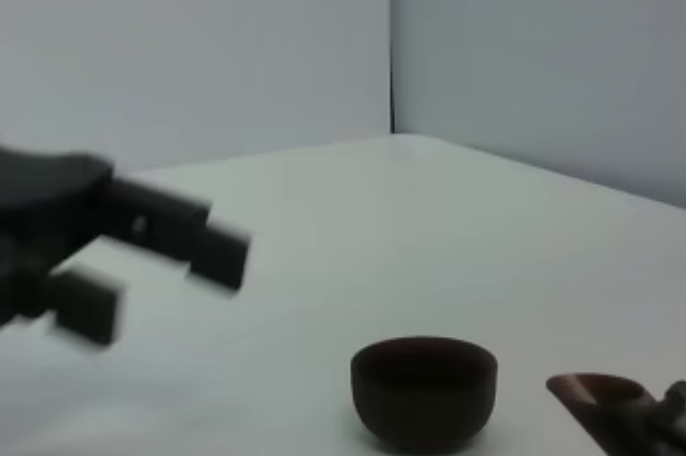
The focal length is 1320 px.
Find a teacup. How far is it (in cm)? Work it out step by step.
Location: (426, 393)
Opposite edges: (353, 396), (494, 396)
Apparent size = 494 - 353 = 141 px
True size ≈ 4.8 cm
Depth = focal length × true size / apparent size = 1320 × 4.8 / 141 = 44.9 cm
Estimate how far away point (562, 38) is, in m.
0.84
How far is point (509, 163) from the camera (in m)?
0.90
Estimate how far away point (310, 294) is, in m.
0.64
